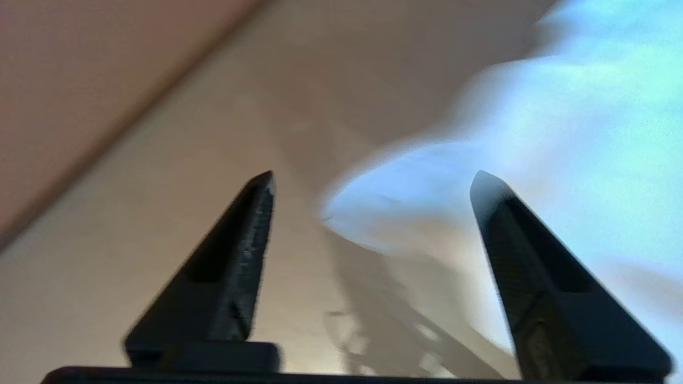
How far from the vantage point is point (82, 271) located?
695 mm

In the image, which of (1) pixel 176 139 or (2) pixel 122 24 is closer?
(2) pixel 122 24

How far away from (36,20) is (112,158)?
1.141 ft

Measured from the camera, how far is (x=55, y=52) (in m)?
0.498

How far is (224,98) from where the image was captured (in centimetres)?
76.2

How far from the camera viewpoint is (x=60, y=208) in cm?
72.0

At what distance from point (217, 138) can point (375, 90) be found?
1.180ft

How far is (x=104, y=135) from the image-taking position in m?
0.687

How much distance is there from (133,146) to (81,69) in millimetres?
237

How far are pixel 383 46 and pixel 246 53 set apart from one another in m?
0.310

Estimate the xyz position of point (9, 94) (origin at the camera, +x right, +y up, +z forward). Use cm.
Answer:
(-47.8, 14.7, 48.8)

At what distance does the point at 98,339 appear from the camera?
671 mm

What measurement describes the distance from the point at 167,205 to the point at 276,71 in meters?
0.373

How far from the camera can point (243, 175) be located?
0.717 m

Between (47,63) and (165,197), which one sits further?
(165,197)

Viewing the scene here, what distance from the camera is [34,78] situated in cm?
49.9

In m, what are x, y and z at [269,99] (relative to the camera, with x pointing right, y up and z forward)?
(-0.165, 0.217, 0.763)

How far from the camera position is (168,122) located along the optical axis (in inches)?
29.93

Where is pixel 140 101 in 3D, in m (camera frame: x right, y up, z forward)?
(-0.414, 0.196, 0.694)

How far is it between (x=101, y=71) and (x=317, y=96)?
1.302 feet
